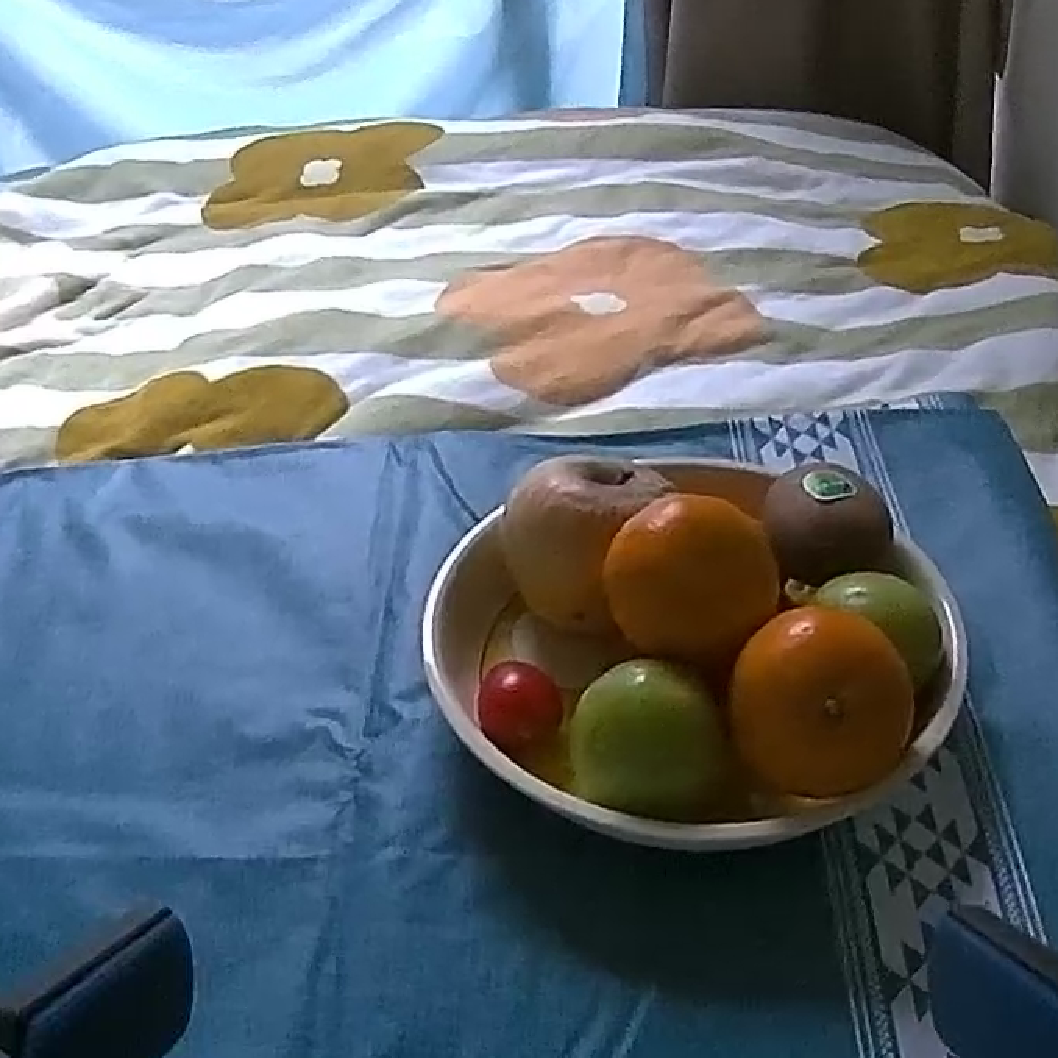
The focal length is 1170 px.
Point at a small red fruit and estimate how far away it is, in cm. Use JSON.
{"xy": [521, 699], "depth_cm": 42.2}
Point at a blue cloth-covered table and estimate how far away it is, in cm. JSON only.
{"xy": [256, 777], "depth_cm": 43.3}
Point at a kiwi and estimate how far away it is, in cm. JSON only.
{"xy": [829, 520], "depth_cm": 43.7}
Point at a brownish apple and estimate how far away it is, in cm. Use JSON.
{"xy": [560, 528], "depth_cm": 43.5}
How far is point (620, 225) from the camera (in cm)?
118.7
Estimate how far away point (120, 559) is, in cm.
53.4
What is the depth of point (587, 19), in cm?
164.0
